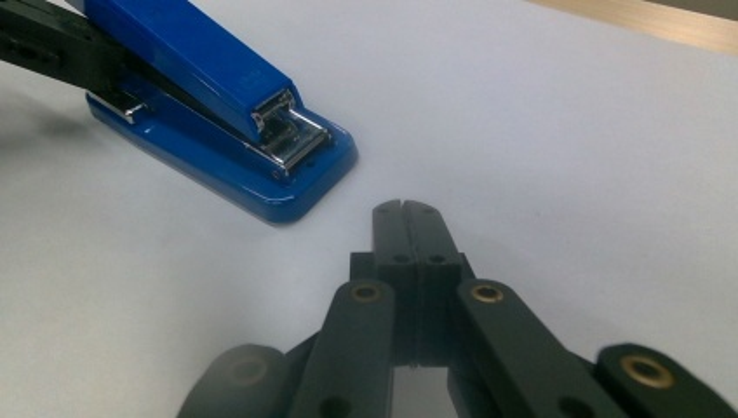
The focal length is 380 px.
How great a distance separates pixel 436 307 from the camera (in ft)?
0.243

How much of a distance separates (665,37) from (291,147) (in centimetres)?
27.5

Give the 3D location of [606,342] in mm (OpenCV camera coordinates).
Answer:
(70, 39, 111)

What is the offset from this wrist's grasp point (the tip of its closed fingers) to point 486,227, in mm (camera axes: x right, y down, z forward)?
(34, 0, 24)

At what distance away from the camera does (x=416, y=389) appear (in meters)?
0.099

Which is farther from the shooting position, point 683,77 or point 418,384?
point 683,77

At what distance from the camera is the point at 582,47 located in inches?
8.23

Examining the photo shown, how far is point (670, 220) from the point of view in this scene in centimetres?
13.7

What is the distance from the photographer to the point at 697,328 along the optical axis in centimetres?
11.3

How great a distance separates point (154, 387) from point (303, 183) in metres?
0.077

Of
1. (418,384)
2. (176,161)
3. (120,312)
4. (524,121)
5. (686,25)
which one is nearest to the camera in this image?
(418,384)

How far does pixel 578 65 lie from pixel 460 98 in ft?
0.235

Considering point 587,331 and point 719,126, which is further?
point 719,126

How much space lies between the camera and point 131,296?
123 millimetres

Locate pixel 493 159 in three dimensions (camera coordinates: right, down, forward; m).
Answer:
(0.052, -0.020, 0.158)

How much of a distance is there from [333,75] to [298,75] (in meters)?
0.018

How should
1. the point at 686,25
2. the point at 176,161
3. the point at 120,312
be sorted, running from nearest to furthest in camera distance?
the point at 120,312
the point at 176,161
the point at 686,25

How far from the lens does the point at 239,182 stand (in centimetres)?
13.9

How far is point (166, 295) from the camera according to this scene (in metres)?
0.123

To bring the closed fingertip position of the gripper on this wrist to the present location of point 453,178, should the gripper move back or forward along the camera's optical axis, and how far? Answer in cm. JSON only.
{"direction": "forward", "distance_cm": 3.9}

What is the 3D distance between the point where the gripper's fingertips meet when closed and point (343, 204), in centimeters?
3.8

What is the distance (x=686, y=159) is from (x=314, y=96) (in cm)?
16.5

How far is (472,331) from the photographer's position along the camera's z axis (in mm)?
60

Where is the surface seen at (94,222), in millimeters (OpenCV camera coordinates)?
(-103, 5, 141)

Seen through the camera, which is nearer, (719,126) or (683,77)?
(719,126)

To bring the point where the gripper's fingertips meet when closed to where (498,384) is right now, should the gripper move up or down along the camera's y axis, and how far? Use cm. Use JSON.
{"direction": "down", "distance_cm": 1.7}
